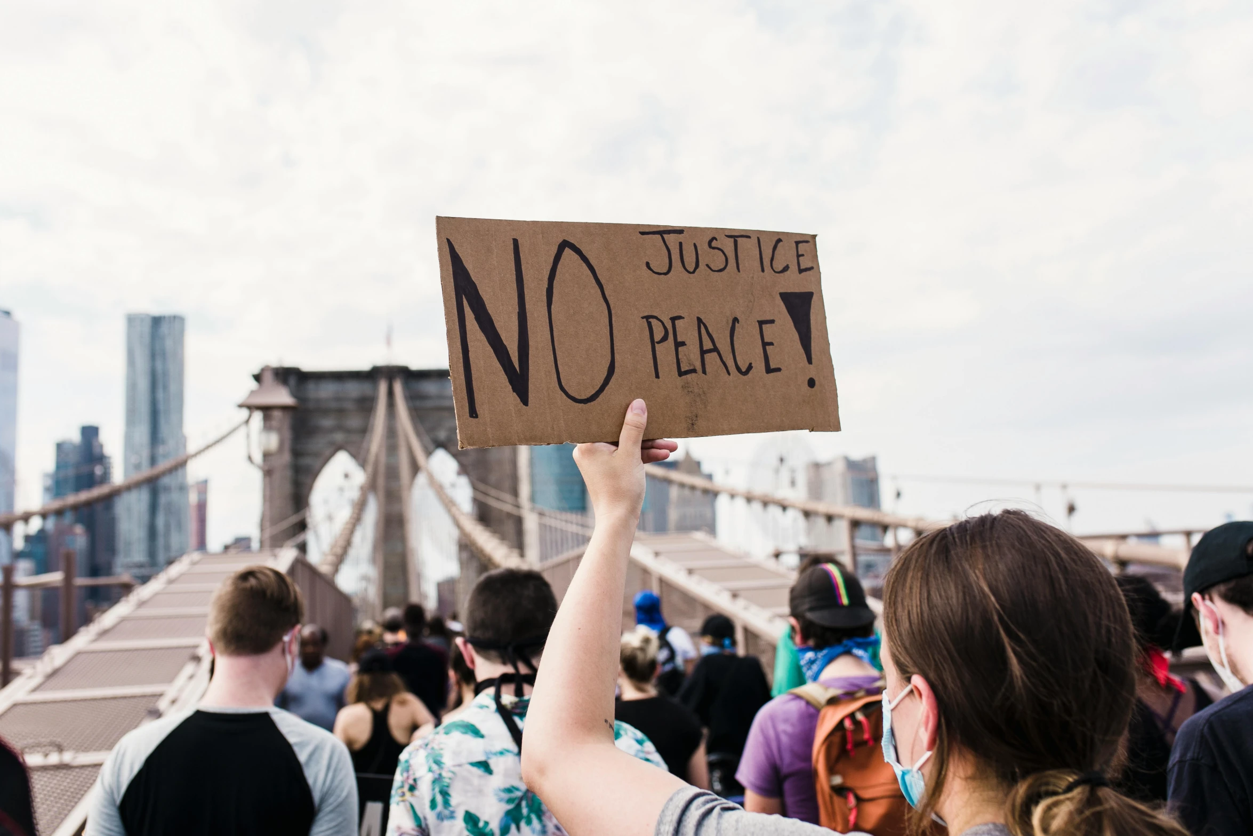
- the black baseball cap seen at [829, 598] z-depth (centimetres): 266
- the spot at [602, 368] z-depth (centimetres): 208
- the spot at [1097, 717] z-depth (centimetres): 193
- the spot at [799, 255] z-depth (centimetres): 217
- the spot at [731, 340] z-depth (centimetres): 213
